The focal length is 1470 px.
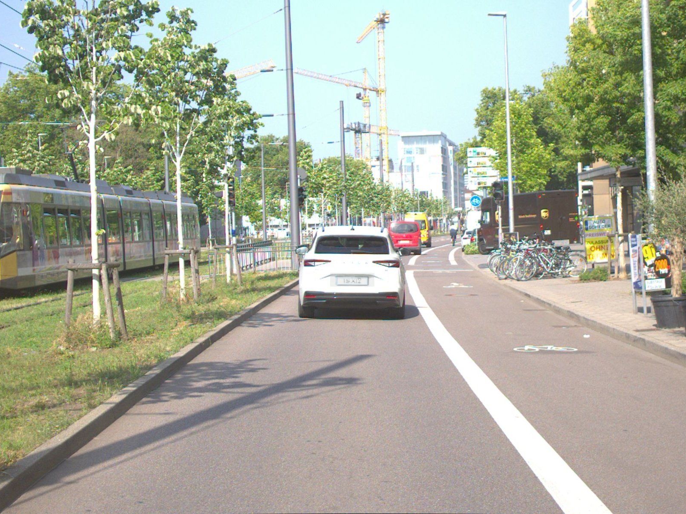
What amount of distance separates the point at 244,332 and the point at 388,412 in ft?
31.5

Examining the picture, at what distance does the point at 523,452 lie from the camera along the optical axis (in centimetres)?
1024

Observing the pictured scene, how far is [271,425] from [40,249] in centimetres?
2902

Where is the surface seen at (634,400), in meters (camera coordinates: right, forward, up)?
(2.59, 13.04, -1.27)

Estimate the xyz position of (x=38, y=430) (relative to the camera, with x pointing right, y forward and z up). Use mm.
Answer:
(-2170, 10515, -1231)

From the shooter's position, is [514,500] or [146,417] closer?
[514,500]

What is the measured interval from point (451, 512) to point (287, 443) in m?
2.78

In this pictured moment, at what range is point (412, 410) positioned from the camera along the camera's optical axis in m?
12.5

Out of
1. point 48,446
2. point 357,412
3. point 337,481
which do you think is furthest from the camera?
point 357,412

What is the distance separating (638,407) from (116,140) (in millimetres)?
8959

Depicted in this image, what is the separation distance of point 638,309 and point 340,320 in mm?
5082

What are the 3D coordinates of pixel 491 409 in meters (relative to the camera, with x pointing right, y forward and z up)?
(1.26, 12.52, -1.29)

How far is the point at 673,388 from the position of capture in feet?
46.7

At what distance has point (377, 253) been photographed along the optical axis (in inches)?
947

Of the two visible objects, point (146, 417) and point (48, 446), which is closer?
point (48, 446)

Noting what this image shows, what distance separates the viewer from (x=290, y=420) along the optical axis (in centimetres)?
1182

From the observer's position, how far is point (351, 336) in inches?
834

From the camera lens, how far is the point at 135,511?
802cm

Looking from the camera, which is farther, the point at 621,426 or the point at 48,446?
the point at 621,426

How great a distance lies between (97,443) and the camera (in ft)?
34.1

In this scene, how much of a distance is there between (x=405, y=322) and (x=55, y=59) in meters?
8.20

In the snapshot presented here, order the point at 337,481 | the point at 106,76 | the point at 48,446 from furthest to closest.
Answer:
1. the point at 106,76
2. the point at 48,446
3. the point at 337,481

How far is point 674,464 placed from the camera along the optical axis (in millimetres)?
9597
